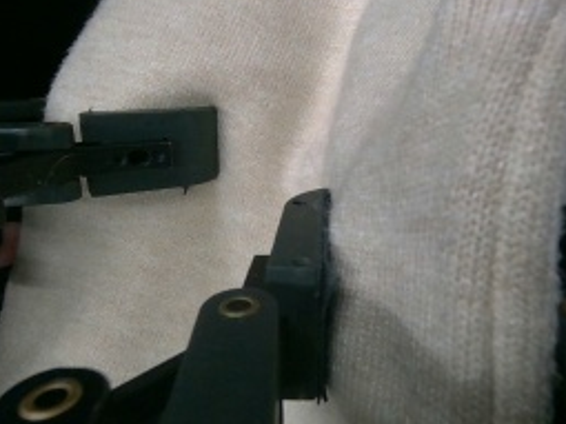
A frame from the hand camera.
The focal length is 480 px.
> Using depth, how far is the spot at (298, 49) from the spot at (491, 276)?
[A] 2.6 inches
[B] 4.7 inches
[B] 4.7 inches
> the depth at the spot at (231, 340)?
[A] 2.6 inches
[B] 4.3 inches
[A] 2.6 inches
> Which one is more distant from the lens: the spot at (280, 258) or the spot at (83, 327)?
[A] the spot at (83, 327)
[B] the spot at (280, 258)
[A] the spot at (83, 327)
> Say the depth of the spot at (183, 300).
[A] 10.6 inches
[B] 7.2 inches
[B] 7.2 inches
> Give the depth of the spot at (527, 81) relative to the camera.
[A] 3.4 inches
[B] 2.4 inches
[B] 2.4 inches
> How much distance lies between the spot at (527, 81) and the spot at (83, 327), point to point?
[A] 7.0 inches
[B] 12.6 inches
[A] 7.0 inches
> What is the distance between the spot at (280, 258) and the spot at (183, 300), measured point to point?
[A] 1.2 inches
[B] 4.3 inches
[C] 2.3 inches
[B] 4.3 inches
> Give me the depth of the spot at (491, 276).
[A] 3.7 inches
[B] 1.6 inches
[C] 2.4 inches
[C] 2.4 inches
